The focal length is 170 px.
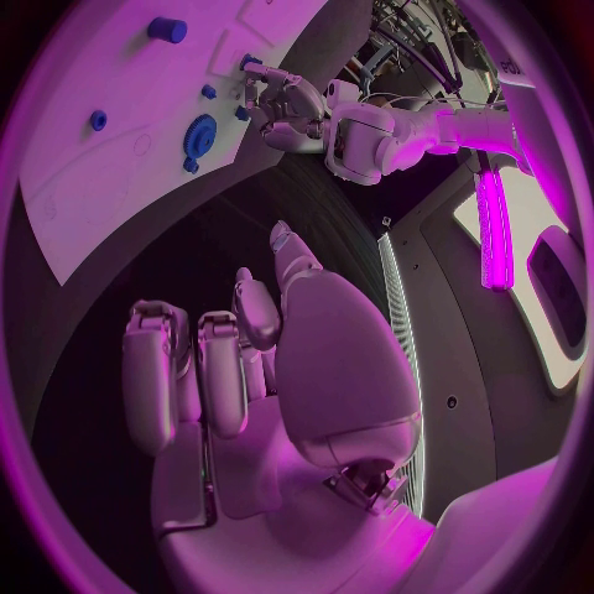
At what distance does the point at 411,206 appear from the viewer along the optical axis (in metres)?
2.33

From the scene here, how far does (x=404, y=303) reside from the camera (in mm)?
1611

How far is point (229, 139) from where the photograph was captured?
10.51 inches

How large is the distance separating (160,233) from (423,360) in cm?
169.6

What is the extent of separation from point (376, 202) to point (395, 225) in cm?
48.9

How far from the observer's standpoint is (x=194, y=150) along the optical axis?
0.620ft

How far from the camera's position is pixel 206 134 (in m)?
0.18

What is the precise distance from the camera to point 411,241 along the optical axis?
1.99m

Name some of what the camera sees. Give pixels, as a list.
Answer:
- board [99,137]

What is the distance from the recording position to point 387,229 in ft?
8.57

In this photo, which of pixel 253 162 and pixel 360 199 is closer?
pixel 253 162

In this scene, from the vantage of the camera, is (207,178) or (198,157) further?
(207,178)

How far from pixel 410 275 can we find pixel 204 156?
7.136 feet

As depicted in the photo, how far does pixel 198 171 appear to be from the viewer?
254mm

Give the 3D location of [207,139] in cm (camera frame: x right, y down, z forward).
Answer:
(-12.8, -19.1, 19.0)

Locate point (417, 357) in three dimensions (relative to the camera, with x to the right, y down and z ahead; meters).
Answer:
(1.089, 0.417, 1.175)

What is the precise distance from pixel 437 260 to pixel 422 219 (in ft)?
2.91

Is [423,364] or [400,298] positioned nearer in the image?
[423,364]
